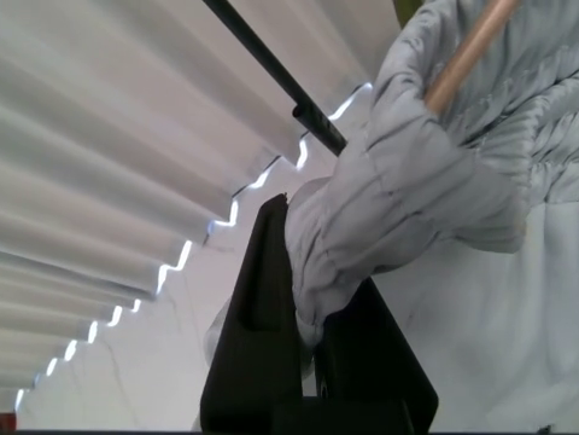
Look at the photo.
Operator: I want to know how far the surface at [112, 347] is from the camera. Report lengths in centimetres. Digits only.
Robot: 184.0
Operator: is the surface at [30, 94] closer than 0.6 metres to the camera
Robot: no
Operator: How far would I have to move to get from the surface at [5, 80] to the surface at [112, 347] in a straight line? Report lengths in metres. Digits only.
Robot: 1.321
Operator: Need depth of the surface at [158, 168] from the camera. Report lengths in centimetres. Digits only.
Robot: 138.9
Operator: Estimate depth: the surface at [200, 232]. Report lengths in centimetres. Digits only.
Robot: 170.4
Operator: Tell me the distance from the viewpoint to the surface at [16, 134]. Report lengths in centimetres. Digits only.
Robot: 109.3
